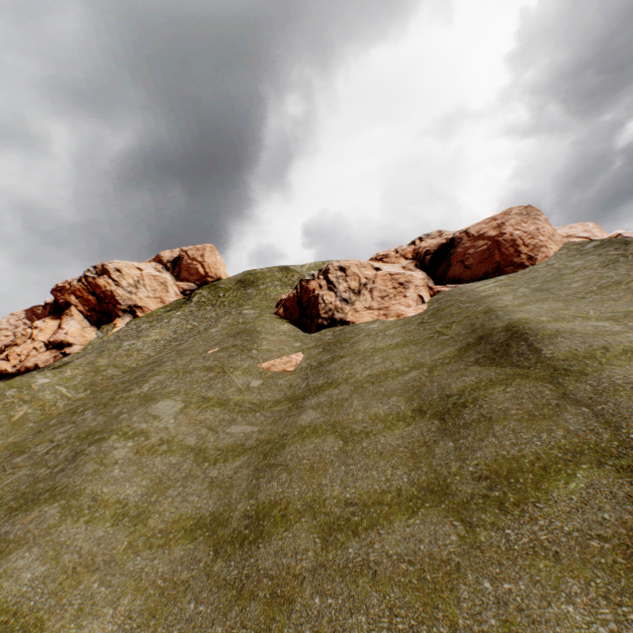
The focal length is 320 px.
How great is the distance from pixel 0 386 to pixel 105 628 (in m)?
24.4

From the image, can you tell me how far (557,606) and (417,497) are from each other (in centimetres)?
288

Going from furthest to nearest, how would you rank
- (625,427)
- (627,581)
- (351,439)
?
1. (351,439)
2. (625,427)
3. (627,581)

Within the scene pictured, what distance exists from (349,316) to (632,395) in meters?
19.0

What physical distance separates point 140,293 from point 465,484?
2144 inches

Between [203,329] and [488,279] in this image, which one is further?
[203,329]

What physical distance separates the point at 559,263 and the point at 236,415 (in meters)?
20.2

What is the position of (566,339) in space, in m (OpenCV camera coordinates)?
(7.55, 0.70, 9.57)

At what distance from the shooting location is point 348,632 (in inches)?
202

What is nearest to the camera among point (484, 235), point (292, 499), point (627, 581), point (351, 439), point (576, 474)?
point (627, 581)

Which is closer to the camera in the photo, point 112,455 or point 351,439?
point 351,439

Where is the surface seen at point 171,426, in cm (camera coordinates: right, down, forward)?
(-674, 513, 1472)

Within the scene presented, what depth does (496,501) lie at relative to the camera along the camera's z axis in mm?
6105

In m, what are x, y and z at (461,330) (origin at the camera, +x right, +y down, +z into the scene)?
(6.53, 0.65, 14.27)

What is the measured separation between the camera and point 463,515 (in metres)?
6.19

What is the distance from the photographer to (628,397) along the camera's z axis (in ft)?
22.8

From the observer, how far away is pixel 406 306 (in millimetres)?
22234

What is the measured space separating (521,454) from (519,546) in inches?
76.5

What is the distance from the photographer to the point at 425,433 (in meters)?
8.95

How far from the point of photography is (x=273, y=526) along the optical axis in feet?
25.8

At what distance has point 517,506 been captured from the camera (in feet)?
19.1

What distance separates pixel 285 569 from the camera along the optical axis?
6.70 metres
